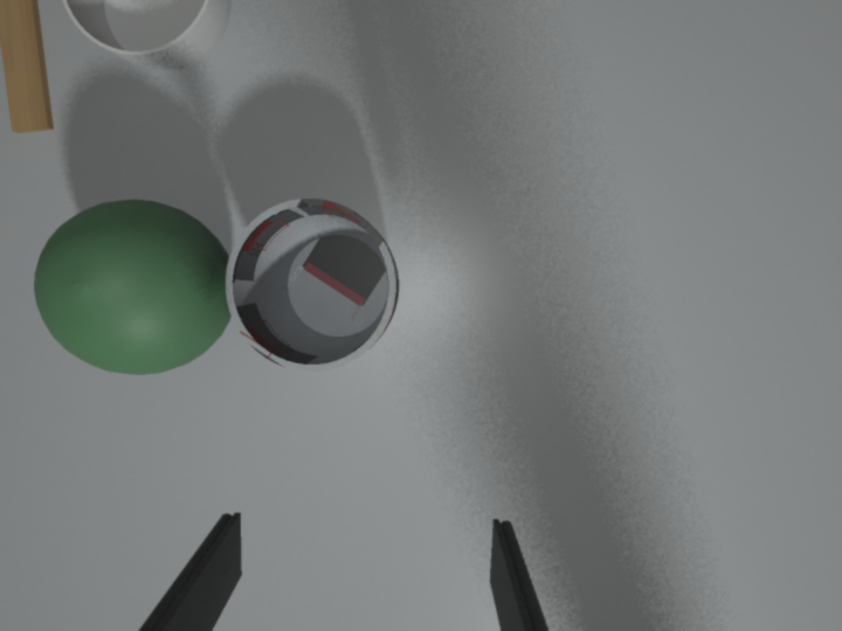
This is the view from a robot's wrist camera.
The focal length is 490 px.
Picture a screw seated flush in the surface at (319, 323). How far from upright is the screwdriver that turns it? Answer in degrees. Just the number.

0

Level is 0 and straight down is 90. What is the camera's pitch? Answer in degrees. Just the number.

85

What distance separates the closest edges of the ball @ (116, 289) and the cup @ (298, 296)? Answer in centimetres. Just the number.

0.5

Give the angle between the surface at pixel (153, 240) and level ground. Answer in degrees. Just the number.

50

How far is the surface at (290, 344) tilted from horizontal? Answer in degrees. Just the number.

83

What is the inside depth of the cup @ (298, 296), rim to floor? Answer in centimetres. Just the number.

4.2

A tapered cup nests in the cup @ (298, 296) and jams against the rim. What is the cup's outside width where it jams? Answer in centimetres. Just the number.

5.6

